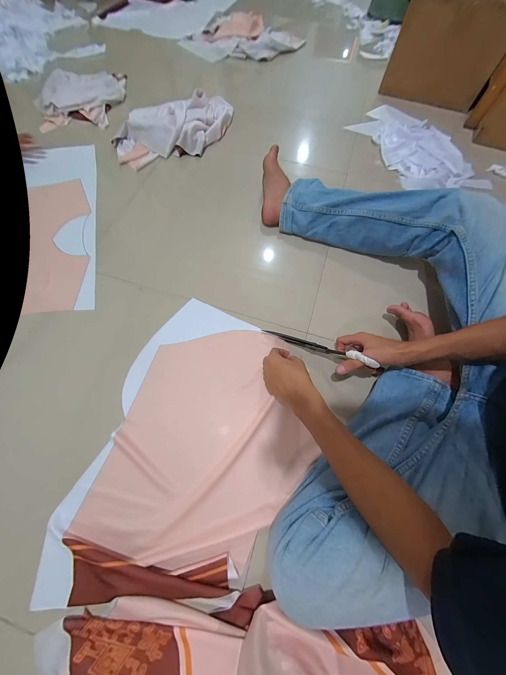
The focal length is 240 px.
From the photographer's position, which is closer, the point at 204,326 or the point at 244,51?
the point at 204,326

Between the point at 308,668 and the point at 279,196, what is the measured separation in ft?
2.869

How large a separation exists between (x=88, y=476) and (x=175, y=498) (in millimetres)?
171

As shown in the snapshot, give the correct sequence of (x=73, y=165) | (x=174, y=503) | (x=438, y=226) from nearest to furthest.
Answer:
(x=174, y=503) < (x=438, y=226) < (x=73, y=165)

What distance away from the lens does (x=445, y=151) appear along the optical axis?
80.6 centimetres

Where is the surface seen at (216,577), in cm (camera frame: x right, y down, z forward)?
(-5.7, 37.6, 37.0)

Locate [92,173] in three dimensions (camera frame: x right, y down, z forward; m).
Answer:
(-0.508, -0.519, 0.745)

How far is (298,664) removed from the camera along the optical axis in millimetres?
304

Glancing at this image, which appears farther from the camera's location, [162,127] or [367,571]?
[162,127]

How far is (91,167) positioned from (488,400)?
3.795 ft

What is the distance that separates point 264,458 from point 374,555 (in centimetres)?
20.1

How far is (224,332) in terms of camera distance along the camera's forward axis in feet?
1.777

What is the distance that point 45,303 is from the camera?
56.2cm

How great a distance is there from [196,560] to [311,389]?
0.331 meters

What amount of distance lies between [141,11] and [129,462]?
7.666 feet

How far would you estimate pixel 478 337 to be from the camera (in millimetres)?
365

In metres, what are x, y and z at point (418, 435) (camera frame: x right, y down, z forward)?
(0.284, 0.168, 0.405)

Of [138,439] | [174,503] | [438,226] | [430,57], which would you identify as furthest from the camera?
[430,57]

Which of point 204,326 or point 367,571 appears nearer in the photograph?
point 367,571

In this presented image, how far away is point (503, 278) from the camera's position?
17.27 inches

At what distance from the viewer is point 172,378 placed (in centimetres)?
51.2

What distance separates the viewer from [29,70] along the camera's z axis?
1.031m

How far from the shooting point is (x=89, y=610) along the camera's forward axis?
14.11 inches
